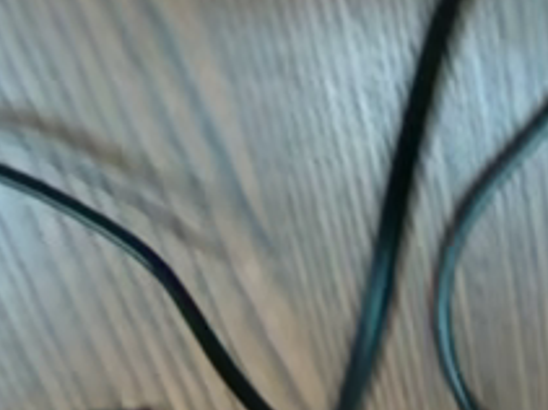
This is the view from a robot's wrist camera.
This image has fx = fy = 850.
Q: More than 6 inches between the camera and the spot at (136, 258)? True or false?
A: True
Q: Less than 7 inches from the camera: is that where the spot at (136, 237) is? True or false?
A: False
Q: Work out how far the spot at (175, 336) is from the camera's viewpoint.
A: Approximately 10.1 inches
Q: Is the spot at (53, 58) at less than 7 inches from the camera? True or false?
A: False
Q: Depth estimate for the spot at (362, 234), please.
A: Approximately 9.4 inches
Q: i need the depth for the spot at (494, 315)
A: Approximately 9.9 inches
